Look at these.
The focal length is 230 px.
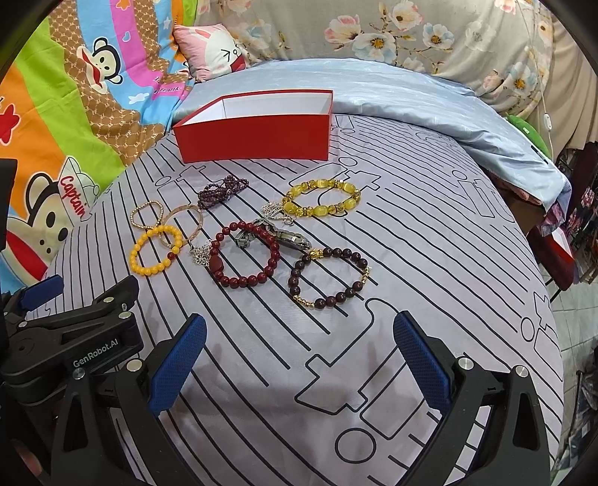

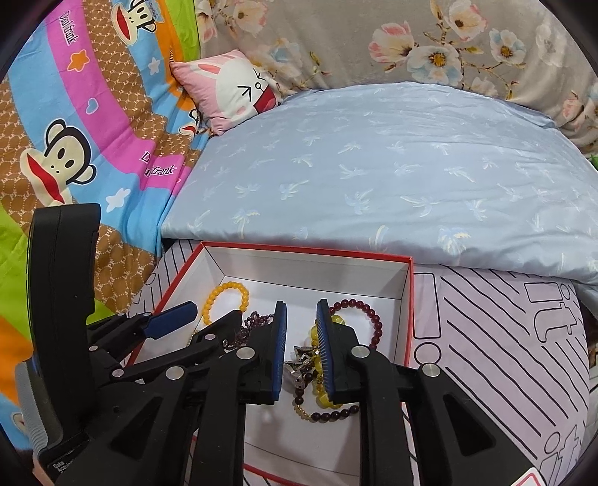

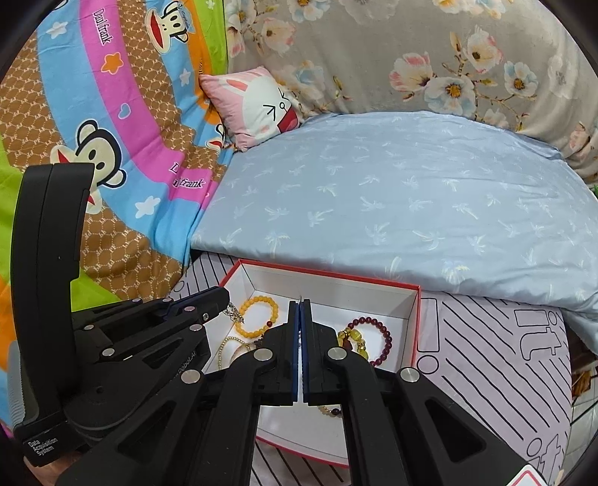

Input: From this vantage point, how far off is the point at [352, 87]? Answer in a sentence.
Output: The distance from the camera to the point at [352, 87] is 77.5 centimeters.
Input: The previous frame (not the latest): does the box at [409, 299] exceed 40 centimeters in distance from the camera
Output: no
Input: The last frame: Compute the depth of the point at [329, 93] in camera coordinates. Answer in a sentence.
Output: Looking through the camera, the point at [329, 93] is about 83.1 centimeters away.
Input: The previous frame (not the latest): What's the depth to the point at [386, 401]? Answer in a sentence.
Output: Measured from the camera, the point at [386, 401] is 5.1 centimeters away.
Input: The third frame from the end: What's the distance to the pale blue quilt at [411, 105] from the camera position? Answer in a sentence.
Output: The distance between the lens and the pale blue quilt at [411, 105] is 43.4 centimeters.
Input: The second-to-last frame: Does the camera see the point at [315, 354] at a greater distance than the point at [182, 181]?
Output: no
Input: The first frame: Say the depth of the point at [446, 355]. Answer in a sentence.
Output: The camera depth at the point at [446, 355] is 6.8 centimeters.
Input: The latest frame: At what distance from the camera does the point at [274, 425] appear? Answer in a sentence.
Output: The distance from the camera to the point at [274, 425] is 18.5 centimeters.
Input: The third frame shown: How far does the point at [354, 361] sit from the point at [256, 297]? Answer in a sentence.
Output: The distance of the point at [256, 297] from the point at [354, 361] is about 26.5 centimeters.
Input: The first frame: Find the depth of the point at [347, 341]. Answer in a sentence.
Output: The camera depth at the point at [347, 341] is 14.5 centimeters.
